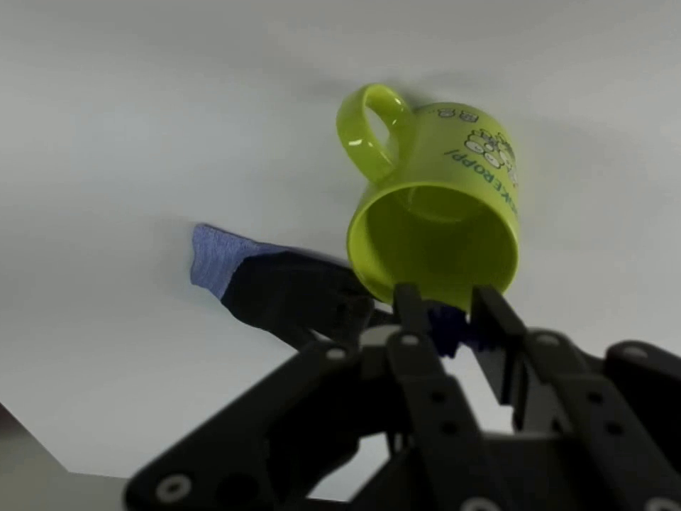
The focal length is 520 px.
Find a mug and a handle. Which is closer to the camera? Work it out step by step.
Mug: at (433, 233), depth ≈ 34.1 cm
Handle: at (373, 157), depth ≈ 25.4 cm
Compare the depths: 25.4 < 34.1
Closer: handle
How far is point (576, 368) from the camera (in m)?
0.116
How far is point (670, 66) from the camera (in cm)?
27.7
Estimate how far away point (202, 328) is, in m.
0.509
